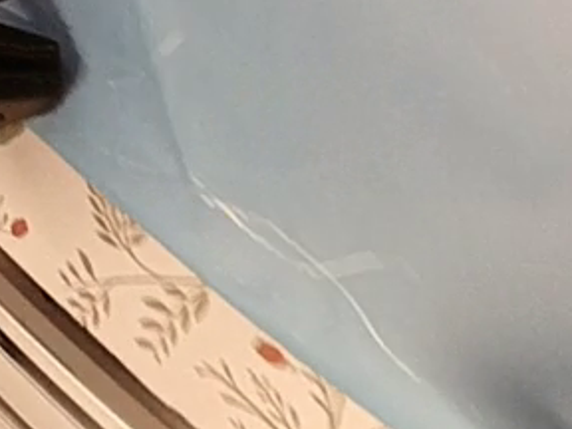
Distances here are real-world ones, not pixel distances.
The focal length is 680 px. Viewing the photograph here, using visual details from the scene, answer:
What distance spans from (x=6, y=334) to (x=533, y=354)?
6.47 inches

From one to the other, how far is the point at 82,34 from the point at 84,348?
9.2cm

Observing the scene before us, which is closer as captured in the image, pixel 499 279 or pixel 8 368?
pixel 499 279

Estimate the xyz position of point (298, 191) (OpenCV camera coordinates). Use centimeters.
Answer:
(0.3, -0.5, 14.5)

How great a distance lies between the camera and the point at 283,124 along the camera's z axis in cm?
14.1

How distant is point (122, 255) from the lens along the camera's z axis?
176mm

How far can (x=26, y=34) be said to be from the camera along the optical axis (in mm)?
154

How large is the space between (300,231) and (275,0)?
49 mm

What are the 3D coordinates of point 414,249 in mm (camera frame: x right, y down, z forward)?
(26, 7, 135)

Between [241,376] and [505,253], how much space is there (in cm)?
7.6

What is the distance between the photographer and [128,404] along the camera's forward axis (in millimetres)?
191

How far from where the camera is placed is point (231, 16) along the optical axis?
0.14 meters

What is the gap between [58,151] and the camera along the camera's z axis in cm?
17.7

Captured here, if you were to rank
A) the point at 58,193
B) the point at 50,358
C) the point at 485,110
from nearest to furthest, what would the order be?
the point at 485,110 → the point at 58,193 → the point at 50,358

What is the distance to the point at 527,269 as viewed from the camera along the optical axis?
4.89 inches

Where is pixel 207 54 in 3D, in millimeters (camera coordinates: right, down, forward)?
(-17, -35, 145)

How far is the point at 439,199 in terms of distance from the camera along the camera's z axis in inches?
5.07

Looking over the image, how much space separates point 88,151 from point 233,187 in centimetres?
4.5

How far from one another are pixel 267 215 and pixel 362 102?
3.6 cm

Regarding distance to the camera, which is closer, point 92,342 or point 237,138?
point 237,138

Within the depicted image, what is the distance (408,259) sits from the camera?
13.7cm

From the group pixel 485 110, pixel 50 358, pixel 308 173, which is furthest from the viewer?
pixel 50 358
